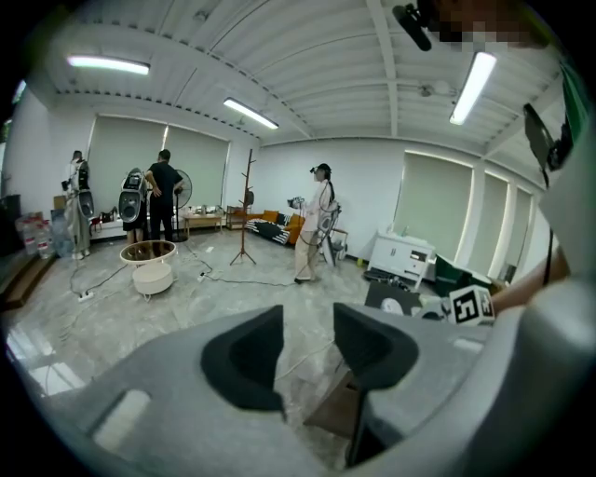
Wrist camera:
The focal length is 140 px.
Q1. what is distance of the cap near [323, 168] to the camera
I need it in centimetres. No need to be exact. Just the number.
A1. 165

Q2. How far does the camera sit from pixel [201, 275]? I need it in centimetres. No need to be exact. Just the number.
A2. 145

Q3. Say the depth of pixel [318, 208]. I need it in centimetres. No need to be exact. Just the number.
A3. 162

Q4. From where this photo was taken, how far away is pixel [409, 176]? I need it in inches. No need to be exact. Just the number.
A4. 88

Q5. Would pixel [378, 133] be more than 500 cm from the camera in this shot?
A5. No

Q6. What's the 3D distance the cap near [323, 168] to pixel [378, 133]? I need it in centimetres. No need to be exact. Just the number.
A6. 171

